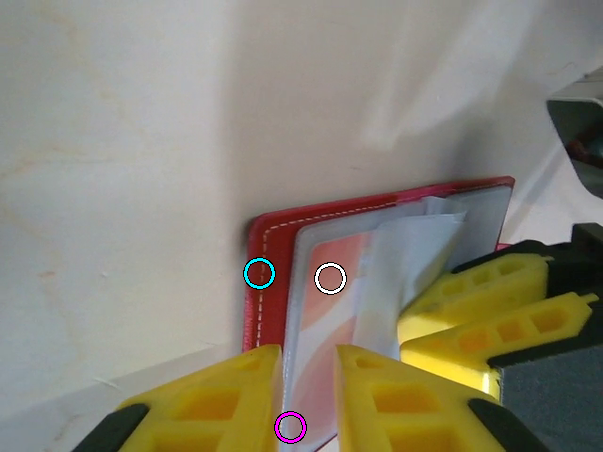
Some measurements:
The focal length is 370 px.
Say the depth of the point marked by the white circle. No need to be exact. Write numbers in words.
One hundred thirteen millimetres.
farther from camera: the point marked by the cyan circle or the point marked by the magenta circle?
The point marked by the magenta circle.
